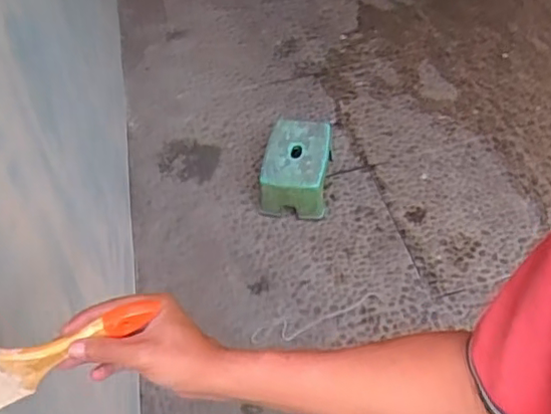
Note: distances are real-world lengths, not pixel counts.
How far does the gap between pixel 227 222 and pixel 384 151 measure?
55.5 centimetres

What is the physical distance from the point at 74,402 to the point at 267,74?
5.110 feet

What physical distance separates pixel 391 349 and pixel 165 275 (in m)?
1.375

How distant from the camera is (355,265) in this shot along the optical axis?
1.700 m

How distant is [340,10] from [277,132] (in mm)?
889

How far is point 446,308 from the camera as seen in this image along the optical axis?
5.286ft

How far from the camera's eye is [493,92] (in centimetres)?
206.0

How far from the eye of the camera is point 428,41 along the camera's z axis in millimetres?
2244

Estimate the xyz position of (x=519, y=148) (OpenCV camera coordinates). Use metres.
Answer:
(0.775, -0.187, 1.903)

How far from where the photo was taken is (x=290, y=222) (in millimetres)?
1821

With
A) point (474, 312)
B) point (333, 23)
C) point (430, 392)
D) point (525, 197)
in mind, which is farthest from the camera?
point (333, 23)

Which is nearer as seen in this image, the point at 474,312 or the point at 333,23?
the point at 474,312

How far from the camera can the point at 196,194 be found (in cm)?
191.0

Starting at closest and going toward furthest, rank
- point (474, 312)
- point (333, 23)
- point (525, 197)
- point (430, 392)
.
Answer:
point (430, 392) → point (474, 312) → point (525, 197) → point (333, 23)

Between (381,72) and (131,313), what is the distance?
5.910ft

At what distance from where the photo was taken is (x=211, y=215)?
186.6 cm

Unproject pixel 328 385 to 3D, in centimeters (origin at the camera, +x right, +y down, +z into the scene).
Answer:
(4.5, 14.8, 51.8)

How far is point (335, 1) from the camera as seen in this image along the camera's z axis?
8.214 ft

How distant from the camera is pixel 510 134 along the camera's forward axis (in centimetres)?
194.1

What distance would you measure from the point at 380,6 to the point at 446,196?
0.992 m

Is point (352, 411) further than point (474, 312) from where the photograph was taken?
No

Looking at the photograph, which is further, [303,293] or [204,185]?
[204,185]

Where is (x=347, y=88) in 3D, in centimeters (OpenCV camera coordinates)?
(25.8, -42.0, 214.2)
